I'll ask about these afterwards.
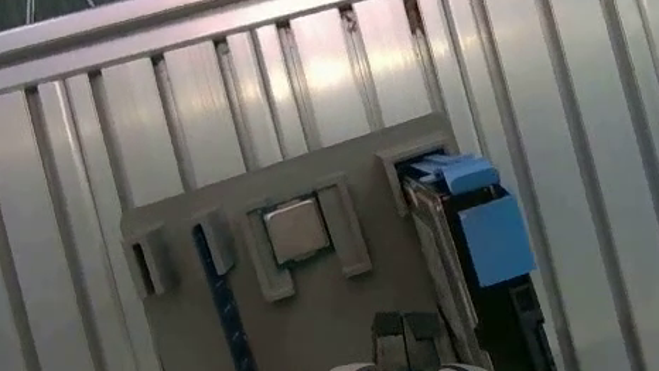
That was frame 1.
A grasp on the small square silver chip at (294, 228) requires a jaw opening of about 3 centimetres.
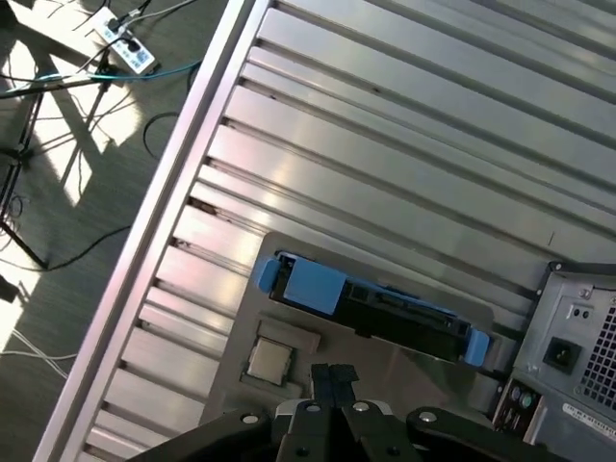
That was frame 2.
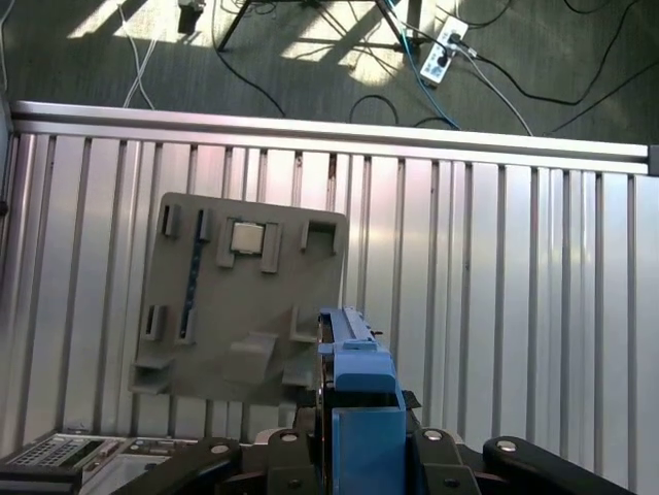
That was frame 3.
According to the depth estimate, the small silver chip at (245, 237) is 44 centimetres from the camera.
